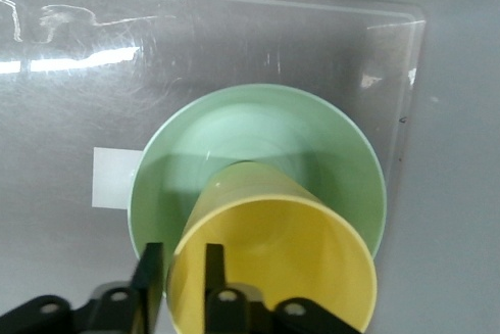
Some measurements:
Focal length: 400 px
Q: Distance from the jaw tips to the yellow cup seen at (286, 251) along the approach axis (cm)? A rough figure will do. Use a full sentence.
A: The axial distance from the jaws to the yellow cup seen at (286, 251) is 5 centimetres.
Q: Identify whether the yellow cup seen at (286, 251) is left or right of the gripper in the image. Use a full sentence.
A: Relative to my fingers, the yellow cup seen at (286, 251) is on my right.
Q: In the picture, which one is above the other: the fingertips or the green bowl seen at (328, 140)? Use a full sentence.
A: In the picture, the green bowl seen at (328, 140) is above the fingertips.
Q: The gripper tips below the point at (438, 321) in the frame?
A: No.
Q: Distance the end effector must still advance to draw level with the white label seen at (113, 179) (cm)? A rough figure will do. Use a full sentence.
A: Along the gripper's pointing direction, the white label seen at (113, 179) lies ahead of the fingertips by 7 centimetres.
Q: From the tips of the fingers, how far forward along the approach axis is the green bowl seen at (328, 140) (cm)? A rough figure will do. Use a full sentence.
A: Along the tool axis, the green bowl seen at (328, 140) sits beyond the tool tip by 5 centimetres.
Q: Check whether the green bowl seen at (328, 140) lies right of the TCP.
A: Yes.
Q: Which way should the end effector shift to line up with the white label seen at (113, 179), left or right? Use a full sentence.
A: In this image, the white label seen at (113, 179) sits on the gripper's left.
